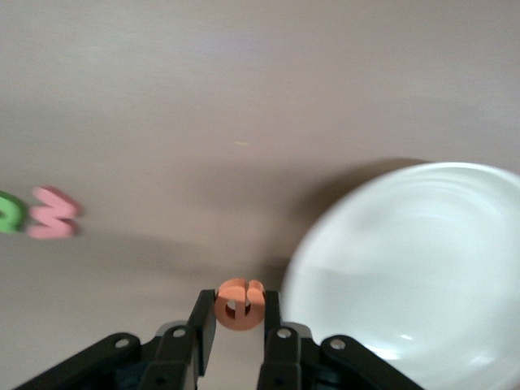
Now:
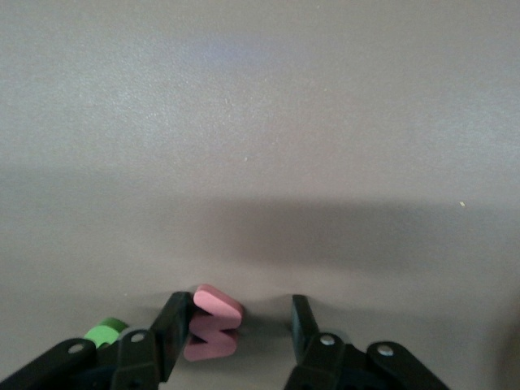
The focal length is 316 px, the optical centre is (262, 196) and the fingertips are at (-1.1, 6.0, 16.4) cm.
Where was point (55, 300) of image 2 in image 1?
out of view
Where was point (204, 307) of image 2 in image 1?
[45, 201]
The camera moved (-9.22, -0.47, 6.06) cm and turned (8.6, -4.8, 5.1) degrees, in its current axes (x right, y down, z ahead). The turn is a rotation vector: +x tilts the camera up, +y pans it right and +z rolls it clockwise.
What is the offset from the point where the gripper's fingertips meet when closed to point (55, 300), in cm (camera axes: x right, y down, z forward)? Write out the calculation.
Same point in image 1: out of view, so can't triangulate
Depth by eye ≈ 15.5 cm
Right of the camera ≈ -10.3 cm
Down from the camera ≈ 5.2 cm
Offset = (right, down, depth) - fingertips = (-10.3, 5.2, 15.5) - (-1.1, 6.0, 16.4) = (-9.2, -0.8, -0.9) cm
Between the fingers? no
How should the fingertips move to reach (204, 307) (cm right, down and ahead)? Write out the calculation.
Same point in image 1: (45, 201)
Lens distortion: small
Corrected for the turn = (45, 201) rotated by (-8.6, 4.8, -5.1) degrees = (82, 265)
Shift in x = 82 - 204 = -122 px
Pixels from centre = 82 - 262 = -180 px
Depth = (focal length · move right - pixels from centre · move ahead) / shift = (316 · (-9.22) - (-180) · 6.06) / (-122) = (-2913.52 - (-1090.8)) / (-122) = -1822.72 / (-122) = 14.9 cm
Right of the camera = (x - centre x) · depth / focal length = (204 - 262) · 14.9 / 316 = -2.7 cm
Down from the camera = (y - centre y) · depth / focal length = (307 - 196) · 14.9 / 316 = 5.2 cm
Offset = (right, down, depth) - fingertips = (-2.7, 5.2, 14.9) - (-1.1, 6.0, 16.4) = (-1.6, -0.8, -1.5) cm
Between the fingers? yes
